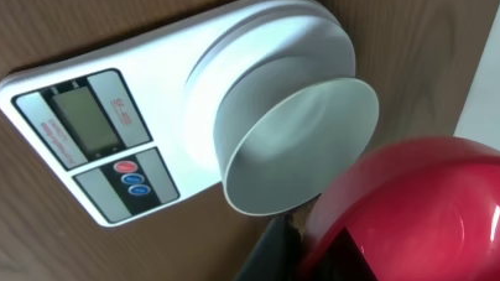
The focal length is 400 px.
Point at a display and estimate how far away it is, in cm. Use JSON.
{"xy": [76, 103], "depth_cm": 22.6}
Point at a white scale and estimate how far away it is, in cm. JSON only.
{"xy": [224, 99], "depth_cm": 25.4}
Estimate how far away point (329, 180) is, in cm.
31.1
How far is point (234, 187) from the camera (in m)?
0.27
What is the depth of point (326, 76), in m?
0.24
